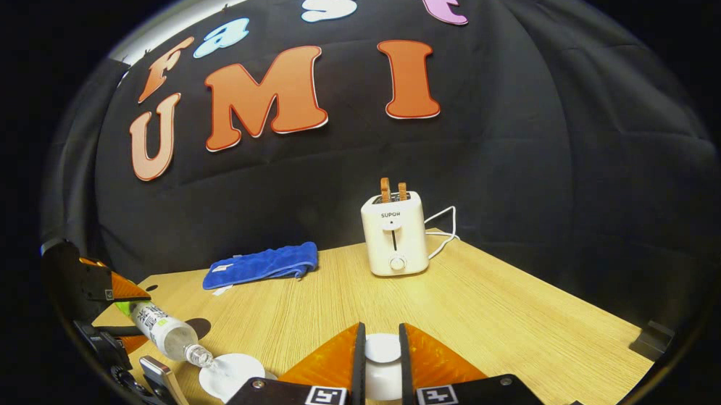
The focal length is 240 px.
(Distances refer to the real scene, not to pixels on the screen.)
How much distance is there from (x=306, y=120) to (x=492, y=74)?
61.9cm

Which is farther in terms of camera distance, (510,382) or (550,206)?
(550,206)

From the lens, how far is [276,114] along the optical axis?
59.4cm

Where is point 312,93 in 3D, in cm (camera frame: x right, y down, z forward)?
(-14.1, -35.7, 59.2)

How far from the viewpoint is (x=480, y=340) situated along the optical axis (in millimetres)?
205

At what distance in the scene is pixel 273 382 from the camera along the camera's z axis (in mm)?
61

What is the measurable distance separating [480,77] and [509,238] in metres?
0.624

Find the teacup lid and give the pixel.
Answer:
[382,370]

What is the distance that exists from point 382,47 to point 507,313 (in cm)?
81.0

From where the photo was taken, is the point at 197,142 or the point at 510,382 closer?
the point at 510,382

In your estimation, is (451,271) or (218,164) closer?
(451,271)

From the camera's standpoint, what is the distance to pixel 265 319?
0.338 meters

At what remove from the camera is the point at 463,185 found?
709 mm

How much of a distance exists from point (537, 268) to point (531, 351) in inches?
21.53

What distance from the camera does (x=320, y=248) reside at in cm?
71.2

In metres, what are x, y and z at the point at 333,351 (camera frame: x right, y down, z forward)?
(-0.016, 0.089, 0.101)

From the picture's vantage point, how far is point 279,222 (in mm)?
673

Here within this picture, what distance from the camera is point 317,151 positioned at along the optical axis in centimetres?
63.9
